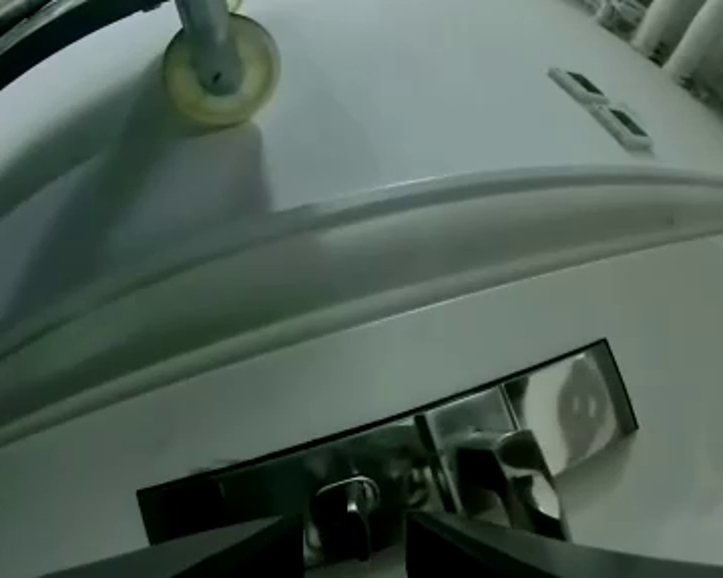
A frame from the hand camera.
As seen in the photo, which lies farther from the camera: the spot at [527, 205] or the spot at [396, 534]? The spot at [527, 205]
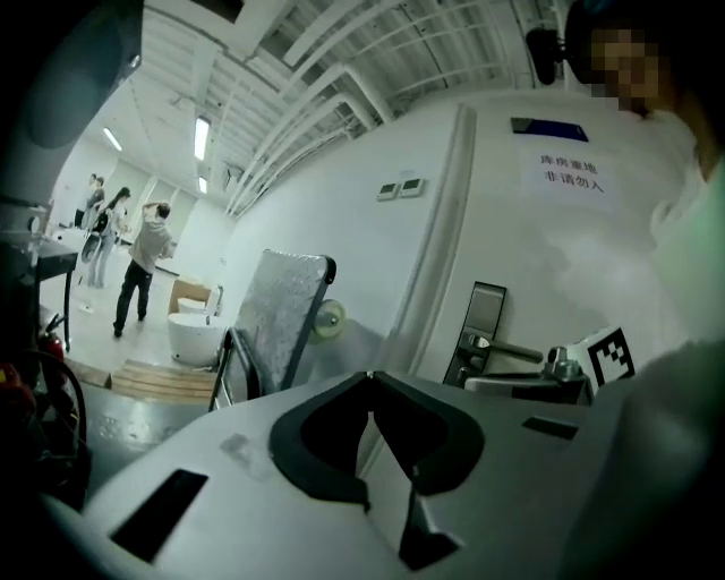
As seen in the photo, which lies farther from the camera: the spot at [469, 326] or the spot at [324, 156]? The spot at [324, 156]
